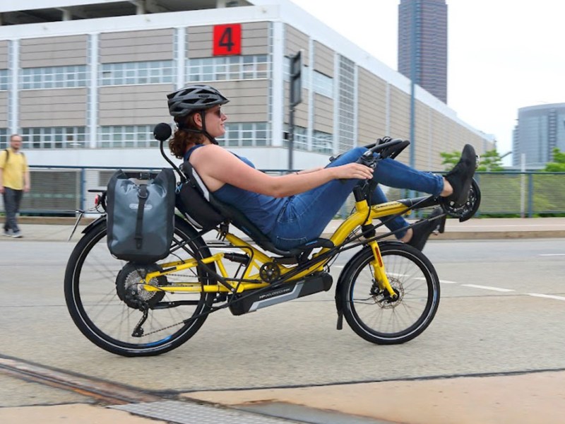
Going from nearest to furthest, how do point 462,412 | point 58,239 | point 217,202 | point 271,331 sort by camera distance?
point 462,412
point 217,202
point 271,331
point 58,239

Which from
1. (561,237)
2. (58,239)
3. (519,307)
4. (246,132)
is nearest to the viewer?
(519,307)

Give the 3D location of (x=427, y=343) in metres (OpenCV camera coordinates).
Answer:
(0.90, 0.82, 4.25)

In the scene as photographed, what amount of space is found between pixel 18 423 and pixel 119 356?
115 centimetres

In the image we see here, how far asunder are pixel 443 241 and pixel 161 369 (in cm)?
1048

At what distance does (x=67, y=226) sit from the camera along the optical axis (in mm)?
15562

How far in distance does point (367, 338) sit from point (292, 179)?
1.12 m

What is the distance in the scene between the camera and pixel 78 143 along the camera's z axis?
54.8 metres

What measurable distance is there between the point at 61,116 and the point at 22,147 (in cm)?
474

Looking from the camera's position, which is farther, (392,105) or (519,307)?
(392,105)

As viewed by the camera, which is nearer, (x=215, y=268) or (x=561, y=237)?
(x=215, y=268)

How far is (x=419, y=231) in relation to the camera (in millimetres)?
4457

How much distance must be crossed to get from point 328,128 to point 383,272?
53.1 m

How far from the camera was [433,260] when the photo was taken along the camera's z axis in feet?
31.0

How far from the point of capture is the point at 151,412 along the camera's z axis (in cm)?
295

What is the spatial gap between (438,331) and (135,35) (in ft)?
170

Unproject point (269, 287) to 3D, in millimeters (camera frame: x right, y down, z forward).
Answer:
(-76, 440, 4008)

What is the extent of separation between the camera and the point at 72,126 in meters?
54.7

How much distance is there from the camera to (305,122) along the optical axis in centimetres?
5197

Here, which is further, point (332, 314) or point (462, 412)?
point (332, 314)

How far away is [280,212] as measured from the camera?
4.05 meters

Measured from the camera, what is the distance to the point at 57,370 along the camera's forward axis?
3.60 meters

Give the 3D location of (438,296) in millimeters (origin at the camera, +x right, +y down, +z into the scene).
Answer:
(990, 534, 4336)
